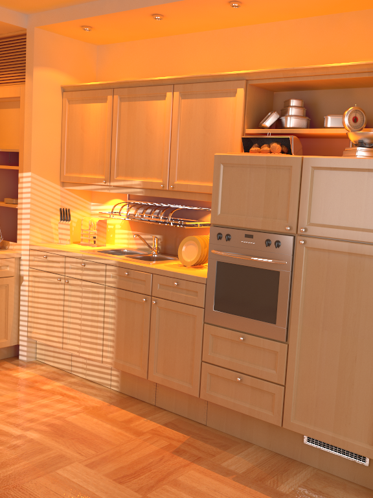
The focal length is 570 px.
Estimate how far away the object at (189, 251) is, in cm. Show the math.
Edges: (189, 235), (189, 266)
Actual span ~ 20.1 cm
Apparent span = 266 - 235 = 31 px
Distance from the camera = focal length * actual span / apparent span = 570 * 20.1 / 31 = 369.6 cm
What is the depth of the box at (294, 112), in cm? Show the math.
Edges: (280, 111), (305, 111)
Actual span ~ 15.7 cm
Apparent span = 305 - 280 = 25 px
Distance from the camera = focal length * actual span / apparent span = 570 * 15.7 / 25 = 358.0 cm
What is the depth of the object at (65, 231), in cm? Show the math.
Edges: (65, 221), (65, 244)
Actual span ~ 18.8 cm
Apparent span = 244 - 221 = 23 px
Distance from the camera = focal length * actual span / apparent span = 570 * 18.8 / 23 = 465.9 cm
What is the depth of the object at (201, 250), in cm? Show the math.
Edges: (201, 235), (198, 264)
Actual span ~ 19.5 cm
Apparent span = sqrt((201 - 198)**2 + (264 - 235)**2) = 29 px
Distance from the camera = focal length * actual span / apparent span = 570 * 19.5 / 29 = 383.3 cm
